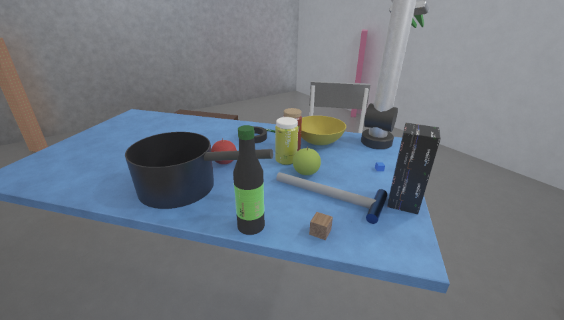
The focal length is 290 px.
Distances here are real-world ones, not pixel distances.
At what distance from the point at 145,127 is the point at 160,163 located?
15.36 inches

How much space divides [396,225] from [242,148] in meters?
0.39

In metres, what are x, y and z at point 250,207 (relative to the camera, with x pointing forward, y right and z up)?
(0.583, -0.063, -0.094)

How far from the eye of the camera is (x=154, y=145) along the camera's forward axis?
0.79 meters

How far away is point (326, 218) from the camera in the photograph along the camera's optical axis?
612 mm

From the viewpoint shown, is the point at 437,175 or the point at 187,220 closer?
the point at 187,220

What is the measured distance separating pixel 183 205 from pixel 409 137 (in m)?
0.54

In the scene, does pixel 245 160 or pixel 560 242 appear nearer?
pixel 245 160

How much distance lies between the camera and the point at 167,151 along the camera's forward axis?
822 millimetres

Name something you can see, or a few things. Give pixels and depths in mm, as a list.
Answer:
- bottle (249,185): 558 mm
- pot (179,177): 661 mm
- hammer (340,195): 715 mm
- bowl (322,128): 1086 mm

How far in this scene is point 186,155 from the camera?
0.84 meters

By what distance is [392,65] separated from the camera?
888 mm

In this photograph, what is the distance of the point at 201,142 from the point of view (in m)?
0.80

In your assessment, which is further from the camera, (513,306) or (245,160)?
(513,306)

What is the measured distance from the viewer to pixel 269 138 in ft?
3.46

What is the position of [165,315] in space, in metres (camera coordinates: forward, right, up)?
(1.424, -0.572, -0.761)

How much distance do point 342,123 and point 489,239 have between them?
1.58 metres

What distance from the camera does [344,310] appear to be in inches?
57.38
